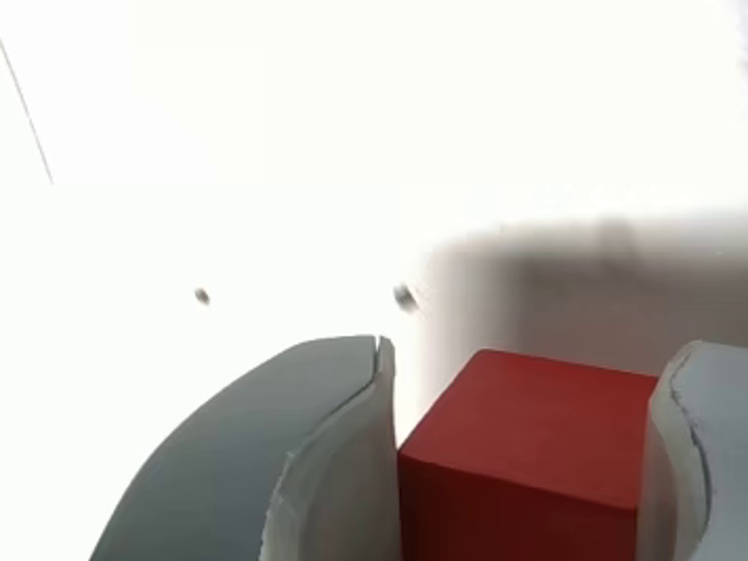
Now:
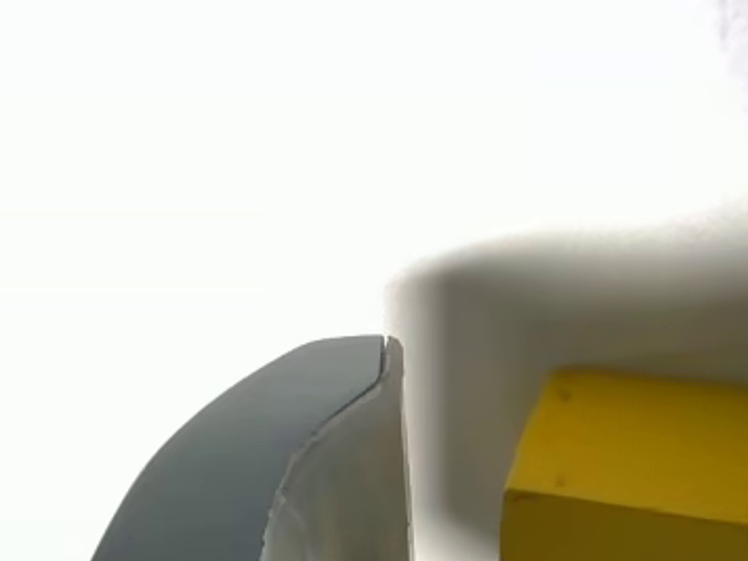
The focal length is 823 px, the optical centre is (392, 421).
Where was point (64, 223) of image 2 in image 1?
out of view
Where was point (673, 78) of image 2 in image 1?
out of view
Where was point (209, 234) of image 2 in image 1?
out of view
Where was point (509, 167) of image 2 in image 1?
out of view
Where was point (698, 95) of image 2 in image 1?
out of view
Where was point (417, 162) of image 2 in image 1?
out of view
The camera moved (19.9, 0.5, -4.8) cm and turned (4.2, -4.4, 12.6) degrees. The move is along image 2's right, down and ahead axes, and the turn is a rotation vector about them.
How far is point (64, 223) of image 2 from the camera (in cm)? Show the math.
Match in image 1: out of view, so can't triangulate
Estimated depth ≈ 17.5 cm
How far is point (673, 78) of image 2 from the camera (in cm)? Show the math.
Match in image 1: out of view, so can't triangulate
Estimated depth ≈ 12.0 cm
